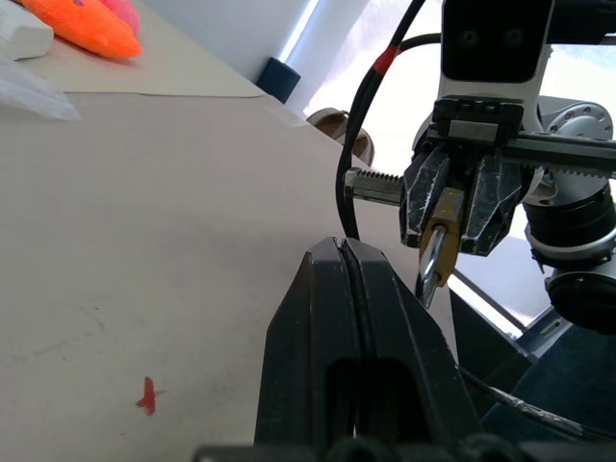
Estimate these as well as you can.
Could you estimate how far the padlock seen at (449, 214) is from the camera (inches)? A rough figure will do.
5 inches
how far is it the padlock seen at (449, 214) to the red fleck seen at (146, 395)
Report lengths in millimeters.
132 millimeters
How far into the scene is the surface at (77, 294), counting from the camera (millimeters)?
167 millimeters
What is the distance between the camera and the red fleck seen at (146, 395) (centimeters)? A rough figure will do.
15 centimeters
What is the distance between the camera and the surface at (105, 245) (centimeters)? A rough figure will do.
20 centimeters
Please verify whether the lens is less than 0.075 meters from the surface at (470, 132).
no
